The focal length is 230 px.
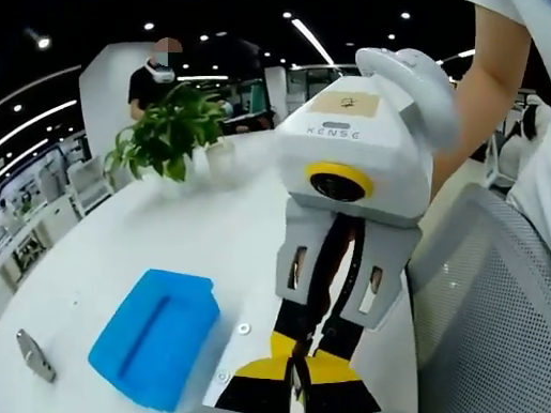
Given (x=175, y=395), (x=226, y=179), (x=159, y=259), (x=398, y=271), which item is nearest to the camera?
(x=398, y=271)

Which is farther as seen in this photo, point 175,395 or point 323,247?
point 175,395

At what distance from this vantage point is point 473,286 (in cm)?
15.8

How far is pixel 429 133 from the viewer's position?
69 millimetres

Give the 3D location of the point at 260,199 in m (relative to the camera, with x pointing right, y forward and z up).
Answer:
(-0.036, 0.545, 0.017)

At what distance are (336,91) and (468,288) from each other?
23.8cm

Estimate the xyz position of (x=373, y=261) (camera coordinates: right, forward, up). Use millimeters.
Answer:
(53, 110, -28)

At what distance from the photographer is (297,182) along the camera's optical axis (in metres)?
0.10

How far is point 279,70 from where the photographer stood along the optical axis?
4977 millimetres

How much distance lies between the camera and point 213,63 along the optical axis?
4.04 metres

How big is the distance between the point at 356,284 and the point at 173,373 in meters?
0.20

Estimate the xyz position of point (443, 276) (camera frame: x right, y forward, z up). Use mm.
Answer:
(208, 213, -79)

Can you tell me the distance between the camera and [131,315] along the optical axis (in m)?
0.23

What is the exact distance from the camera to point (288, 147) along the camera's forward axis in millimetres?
78

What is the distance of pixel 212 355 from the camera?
8.17 inches

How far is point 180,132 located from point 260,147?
23.13 inches

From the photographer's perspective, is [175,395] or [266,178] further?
[266,178]

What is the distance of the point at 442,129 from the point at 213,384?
0.27 metres

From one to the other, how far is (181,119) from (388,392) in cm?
67.1

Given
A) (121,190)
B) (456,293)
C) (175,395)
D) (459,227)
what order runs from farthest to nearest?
1. (121,190)
2. (459,227)
3. (456,293)
4. (175,395)

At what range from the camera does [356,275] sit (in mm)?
113

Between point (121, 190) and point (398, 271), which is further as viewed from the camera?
point (121, 190)

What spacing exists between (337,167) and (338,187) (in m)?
0.01
